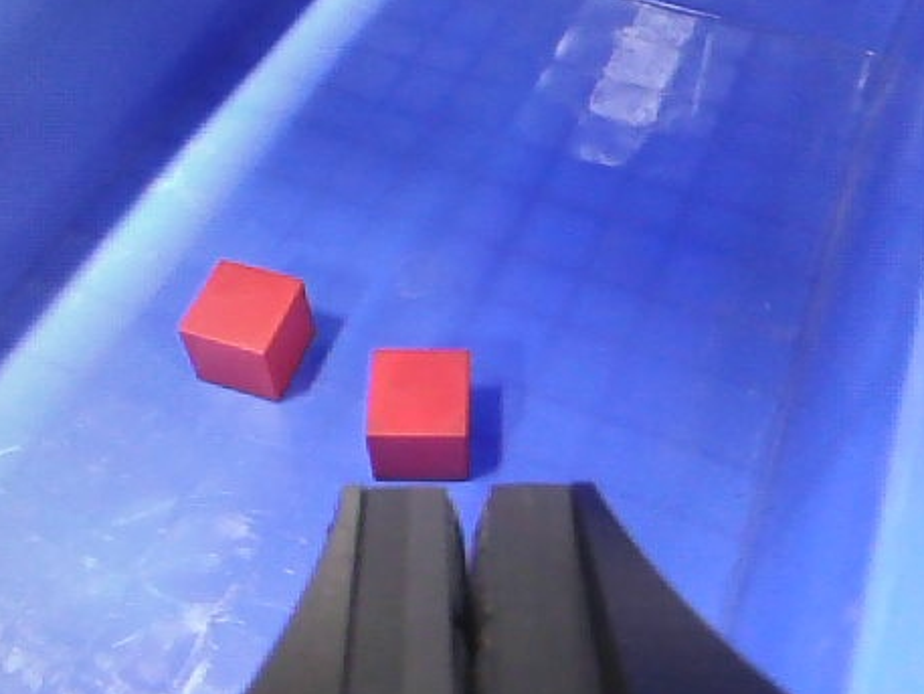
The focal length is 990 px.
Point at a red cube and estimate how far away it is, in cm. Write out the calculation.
Location: (247, 330)
Edges: (188, 311), (307, 345)
Size in pixels = √((307 − 188)² + (345 − 311)²) = 124 px
True size ≈ 4.8 cm
Distance from the camera = focal length × true size ÷ size in pixels = 990 × 4.8 ÷ 124 = 38.3 cm
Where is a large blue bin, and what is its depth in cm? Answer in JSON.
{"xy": [656, 118], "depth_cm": 49.7}
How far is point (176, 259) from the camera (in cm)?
43.9
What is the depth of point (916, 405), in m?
0.196
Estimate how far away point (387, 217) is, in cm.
45.6
